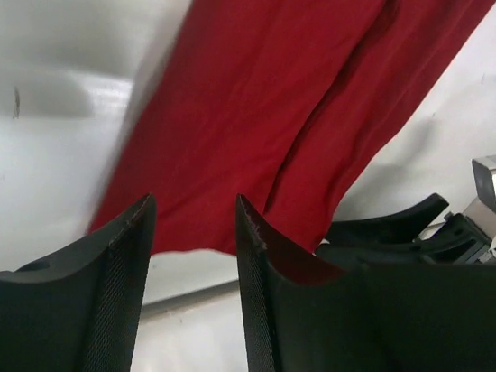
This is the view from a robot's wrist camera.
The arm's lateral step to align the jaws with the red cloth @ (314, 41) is 6.7cm right.
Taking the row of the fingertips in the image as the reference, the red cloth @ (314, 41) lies above it.
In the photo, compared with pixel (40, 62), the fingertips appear lower.
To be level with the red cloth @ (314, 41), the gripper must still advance 9.9cm.
